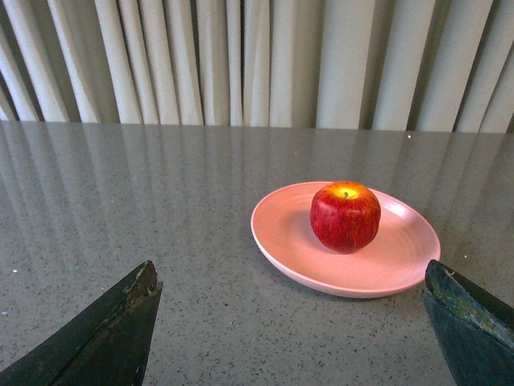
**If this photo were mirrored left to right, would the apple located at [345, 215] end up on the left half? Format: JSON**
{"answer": "yes"}

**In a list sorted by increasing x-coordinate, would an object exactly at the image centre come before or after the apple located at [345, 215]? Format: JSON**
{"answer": "before"}

